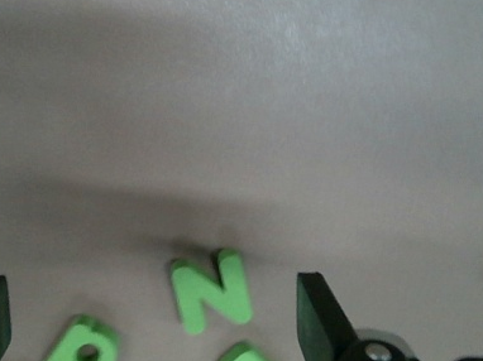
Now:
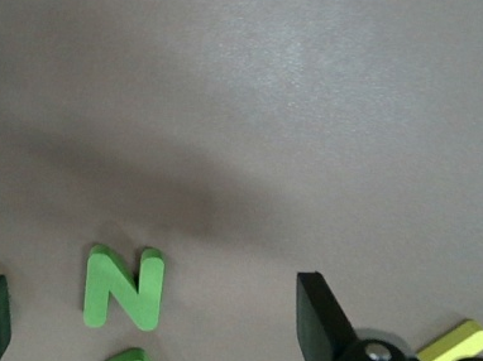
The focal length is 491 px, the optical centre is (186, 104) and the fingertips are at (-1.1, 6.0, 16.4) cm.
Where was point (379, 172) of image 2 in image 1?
[409, 115]
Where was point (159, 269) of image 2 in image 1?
[238, 265]
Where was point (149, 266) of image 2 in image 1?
[228, 265]
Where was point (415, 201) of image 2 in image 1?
[452, 130]
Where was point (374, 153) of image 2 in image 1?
[398, 99]
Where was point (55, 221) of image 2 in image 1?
[132, 251]
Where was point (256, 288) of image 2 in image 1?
[329, 257]
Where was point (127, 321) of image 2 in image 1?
[224, 320]
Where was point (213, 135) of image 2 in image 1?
[245, 131]
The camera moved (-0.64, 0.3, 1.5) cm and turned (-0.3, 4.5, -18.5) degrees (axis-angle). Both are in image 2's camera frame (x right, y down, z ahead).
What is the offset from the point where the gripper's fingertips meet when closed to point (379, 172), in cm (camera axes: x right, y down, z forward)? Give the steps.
Same point in image 1: (409, 115)
Lens distortion: small
With the camera's turn undone = (409, 115) rotated by (0.3, -4.5, 18.5) degrees = (351, 174)
Disparity in x = 351 - 379 = -28 px
Pixels from centre = 351 - 186 = 165 px
Depth = (focal length * move right - pixels from centre * move ahead) / disparity = (491 * (-0.64) - 165 * 1.5) / (-28) = (-314.24 - 247.5) / (-28) = -561.74 / (-28) = 20.1 cm
Right of the camera = (x - centre x) * depth / focal length = (379 - 186) * 20.1 / 491 = 7.9 cm
Down from the camera = (y - centre y) * depth / focal length = (172 - 104) * 20.1 / 491 = 2.8 cm
From the fingertips = (right, down, depth) - fingertips = (7.9, 2.8, 20.1) - (-1.1, 6.0, 16.4) = (9.0, -3.2, 3.7) cm
Between the fingers? no
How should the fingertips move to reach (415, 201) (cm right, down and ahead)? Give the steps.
Same point in image 1: (452, 130)
Lens distortion: small
With the camera's turn undone = (452, 130) rotated by (0.3, -4.5, 18.5) degrees = (384, 200)
Disparity in x = 384 - 415 = -31 px
Pixels from centre = 384 - 186 = 198 px
Depth = (focal length * move right - pixels from centre * move ahead) / disparity = (491 * (-0.64) - 198 * 1.5) / (-31) = (-314.24 - 297) / (-31) = -611.24 / (-31) = 19.7 cm
Right of the camera = (x - centre x) * depth / focal length = (415 - 186) * 19.7 / 491 = 9.2 cm
Down from the camera = (y - centre y) * depth / focal length = (201 - 104) * 19.7 / 491 = 3.9 cm
From the fingertips = (right, down, depth) - fingertips = (9.2, 3.9, 19.7) - (-1.1, 6.0, 16.4) = (10.3, -2.1, 3.3) cm
Between the fingers? no
